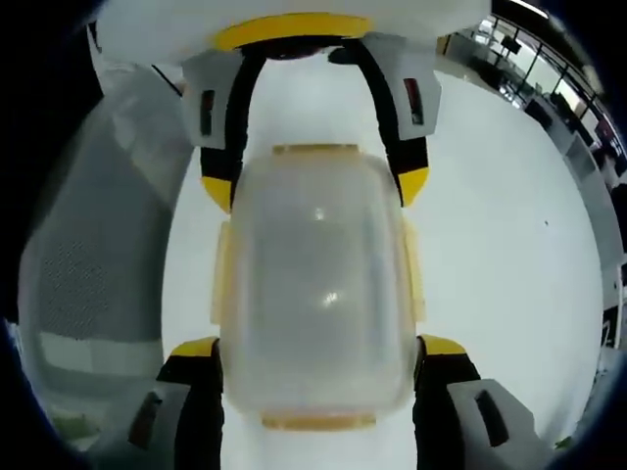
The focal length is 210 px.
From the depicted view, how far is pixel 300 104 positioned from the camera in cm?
26.7

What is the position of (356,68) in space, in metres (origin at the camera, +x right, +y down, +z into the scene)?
(0.084, -0.377, 0.327)

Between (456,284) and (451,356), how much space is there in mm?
131

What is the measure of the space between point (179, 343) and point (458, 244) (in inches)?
12.25

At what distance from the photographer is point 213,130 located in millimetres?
94

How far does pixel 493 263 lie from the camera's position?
18.0 centimetres

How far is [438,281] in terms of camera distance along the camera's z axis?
17.7 centimetres

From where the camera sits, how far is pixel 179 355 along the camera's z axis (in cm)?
7.0

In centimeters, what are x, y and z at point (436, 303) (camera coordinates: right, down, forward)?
(11.4, 5.9, 17.0)

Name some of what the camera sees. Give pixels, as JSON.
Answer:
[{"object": "table", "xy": [509, 255]}, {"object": "container", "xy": [313, 284]}, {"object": "latches", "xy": [220, 269]}, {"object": "chair", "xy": [88, 245]}]

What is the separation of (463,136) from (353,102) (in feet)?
0.649

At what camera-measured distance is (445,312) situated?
0.166 meters

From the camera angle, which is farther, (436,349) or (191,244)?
(191,244)

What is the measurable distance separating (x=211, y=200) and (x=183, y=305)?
4.66 inches

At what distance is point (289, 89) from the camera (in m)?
0.287

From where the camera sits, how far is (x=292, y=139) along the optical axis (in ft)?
0.779

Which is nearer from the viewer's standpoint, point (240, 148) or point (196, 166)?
point (240, 148)

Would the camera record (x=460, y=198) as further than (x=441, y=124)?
No
